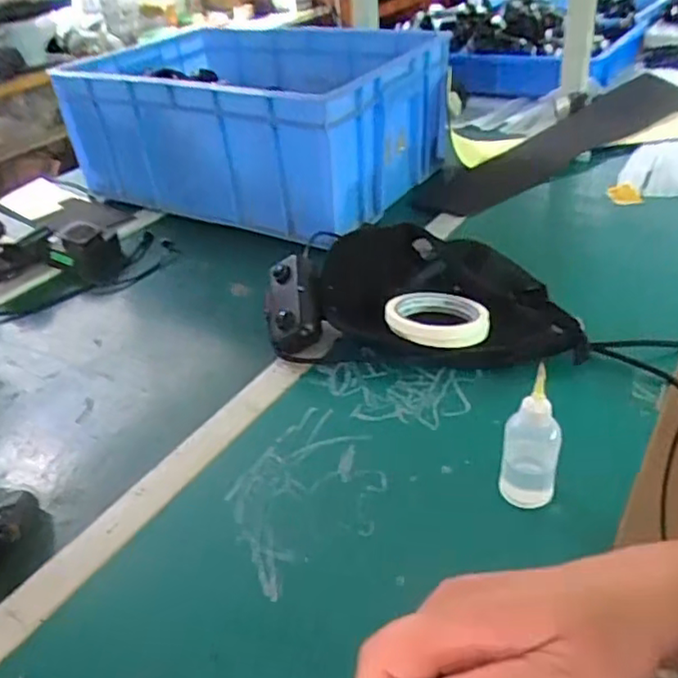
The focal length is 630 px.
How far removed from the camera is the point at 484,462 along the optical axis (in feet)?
1.636

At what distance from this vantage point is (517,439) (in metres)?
0.447

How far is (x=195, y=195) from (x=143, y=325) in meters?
0.260

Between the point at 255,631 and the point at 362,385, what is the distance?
0.799 feet

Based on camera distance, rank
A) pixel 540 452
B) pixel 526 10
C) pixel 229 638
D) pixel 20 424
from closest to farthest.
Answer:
pixel 229 638 < pixel 540 452 < pixel 20 424 < pixel 526 10

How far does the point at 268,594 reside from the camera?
16.47 inches

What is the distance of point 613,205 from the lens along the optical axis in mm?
840

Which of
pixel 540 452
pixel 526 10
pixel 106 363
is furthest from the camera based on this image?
pixel 526 10

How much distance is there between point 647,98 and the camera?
100.4 cm

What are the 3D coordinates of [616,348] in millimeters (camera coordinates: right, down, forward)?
(254, 9, 580)

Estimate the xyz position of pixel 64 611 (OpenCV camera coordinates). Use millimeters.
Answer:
(-185, 183, 425)

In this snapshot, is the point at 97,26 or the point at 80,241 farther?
the point at 97,26

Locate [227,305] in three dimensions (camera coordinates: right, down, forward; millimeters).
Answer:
(-132, -39, 744)

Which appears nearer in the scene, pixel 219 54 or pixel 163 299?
pixel 163 299

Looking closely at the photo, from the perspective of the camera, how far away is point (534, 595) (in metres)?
0.251

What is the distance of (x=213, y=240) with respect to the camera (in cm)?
89.1

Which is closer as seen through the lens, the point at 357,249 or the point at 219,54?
the point at 357,249

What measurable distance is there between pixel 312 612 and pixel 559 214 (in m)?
0.643

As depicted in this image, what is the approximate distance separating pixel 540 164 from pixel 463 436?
65.2 centimetres

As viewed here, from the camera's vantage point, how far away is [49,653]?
39.9 centimetres

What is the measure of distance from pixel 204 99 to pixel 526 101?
2.191ft

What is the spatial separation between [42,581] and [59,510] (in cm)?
8.2

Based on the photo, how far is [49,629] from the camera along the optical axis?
415 millimetres
